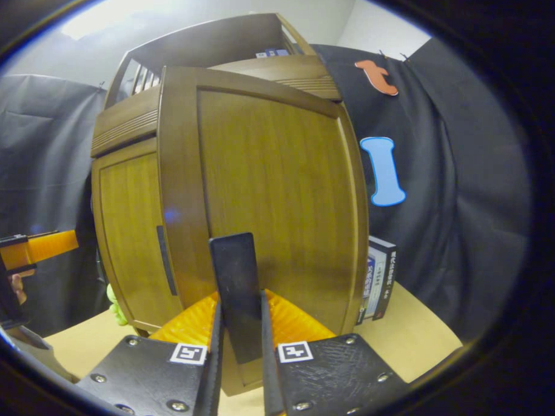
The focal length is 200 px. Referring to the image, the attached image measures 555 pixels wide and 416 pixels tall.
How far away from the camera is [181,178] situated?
11.4cm

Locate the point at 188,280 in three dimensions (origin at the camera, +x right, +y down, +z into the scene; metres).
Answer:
(-0.058, 0.057, 0.114)

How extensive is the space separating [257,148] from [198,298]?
0.138 m

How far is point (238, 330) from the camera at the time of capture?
10.1cm

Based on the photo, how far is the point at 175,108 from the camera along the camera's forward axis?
110 millimetres

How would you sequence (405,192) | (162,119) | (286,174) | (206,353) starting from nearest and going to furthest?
(206,353), (162,119), (286,174), (405,192)

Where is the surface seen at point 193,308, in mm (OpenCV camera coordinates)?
(-49, 71, 97)

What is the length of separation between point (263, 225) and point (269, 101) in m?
0.128

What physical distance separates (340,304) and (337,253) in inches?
3.23

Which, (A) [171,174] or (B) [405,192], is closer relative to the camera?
(A) [171,174]

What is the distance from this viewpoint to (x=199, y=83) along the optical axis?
12.2 cm

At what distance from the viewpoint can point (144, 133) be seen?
0.141m

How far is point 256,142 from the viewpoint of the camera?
0.150m

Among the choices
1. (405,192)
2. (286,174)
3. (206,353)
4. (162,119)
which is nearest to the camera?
(206,353)

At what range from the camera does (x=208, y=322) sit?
0.277 feet

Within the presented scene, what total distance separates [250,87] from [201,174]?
0.353ft

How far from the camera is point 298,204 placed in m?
0.172

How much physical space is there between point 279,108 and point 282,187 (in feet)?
0.283

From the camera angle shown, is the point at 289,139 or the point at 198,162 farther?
the point at 289,139

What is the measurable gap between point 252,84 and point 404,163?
757 millimetres

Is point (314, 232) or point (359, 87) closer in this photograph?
point (314, 232)

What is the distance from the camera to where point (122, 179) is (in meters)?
0.145

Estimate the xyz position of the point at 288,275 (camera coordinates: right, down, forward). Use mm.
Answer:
(11, 67, 164)
